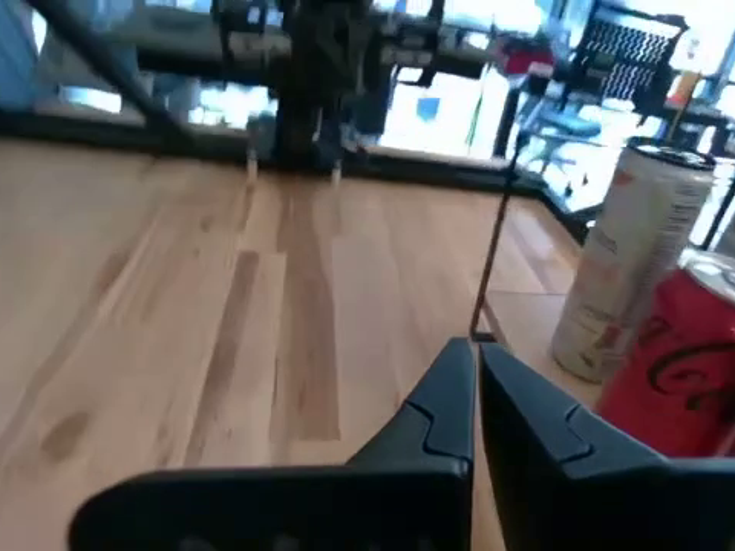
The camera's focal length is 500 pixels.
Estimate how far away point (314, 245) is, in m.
0.517
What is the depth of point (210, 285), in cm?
42.3
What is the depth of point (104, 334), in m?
0.350
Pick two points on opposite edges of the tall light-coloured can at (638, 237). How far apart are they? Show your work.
Real size: about 15.6 cm
Opposite edges: (581, 377), (675, 149)
Size in pixels = sqrt((675 - 581)^2 + (377 - 149)^2) = 247 px
